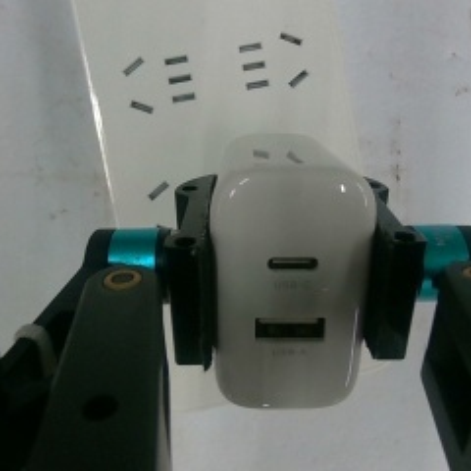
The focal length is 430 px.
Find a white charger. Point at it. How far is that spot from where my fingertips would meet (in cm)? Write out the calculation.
Where the fingertips would meet: pixel (276, 260), depth ≈ 11.2 cm
White charger: pixel (293, 203), depth ≈ 8.3 cm
Forward = object depth − fingertip depth = 8.3 − 11.2 = -2.9 cm
Right of the fingertips ≈ 0.1 cm
Down from the fingertips ≈ -1.3 cm
Straight-line distance = √(forward² + right² + down²) = √((-2.9)² + 0.1² + (-1.3)²) = 3.2 cm
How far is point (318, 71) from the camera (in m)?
0.145
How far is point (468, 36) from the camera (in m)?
0.180
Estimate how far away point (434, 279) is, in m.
0.085
